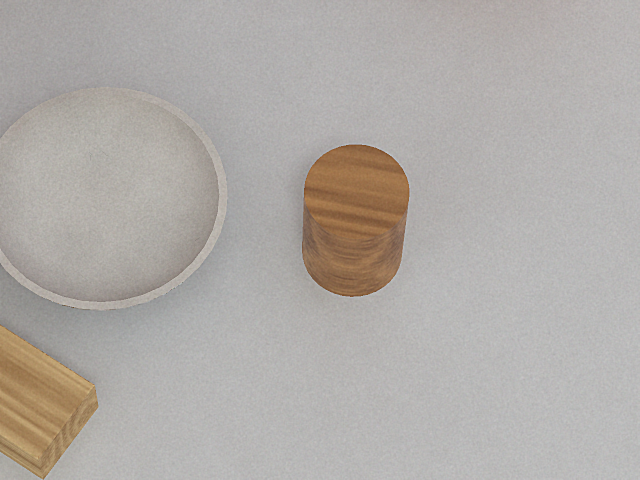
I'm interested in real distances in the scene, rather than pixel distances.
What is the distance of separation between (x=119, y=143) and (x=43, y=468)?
5.09 inches

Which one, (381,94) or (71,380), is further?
(381,94)

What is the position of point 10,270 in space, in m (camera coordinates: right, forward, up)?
(-0.109, 0.836, -0.011)

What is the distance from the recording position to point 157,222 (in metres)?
0.865

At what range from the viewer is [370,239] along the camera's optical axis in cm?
81.6

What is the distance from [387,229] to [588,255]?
0.091 meters

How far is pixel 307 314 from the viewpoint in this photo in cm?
85.6

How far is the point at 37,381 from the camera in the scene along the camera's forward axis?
81.9cm

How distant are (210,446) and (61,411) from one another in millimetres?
55

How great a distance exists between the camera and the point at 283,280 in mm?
861

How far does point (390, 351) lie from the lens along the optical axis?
2.789ft

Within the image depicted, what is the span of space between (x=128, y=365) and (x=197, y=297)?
3.6cm

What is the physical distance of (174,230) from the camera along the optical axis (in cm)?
86.3

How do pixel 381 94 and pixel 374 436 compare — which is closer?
pixel 374 436

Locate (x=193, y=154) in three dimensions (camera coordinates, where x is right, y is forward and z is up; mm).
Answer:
(-46, 866, 31)

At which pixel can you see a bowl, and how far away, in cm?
(107, 198), 86.9 cm

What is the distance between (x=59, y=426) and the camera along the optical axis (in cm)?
81.2
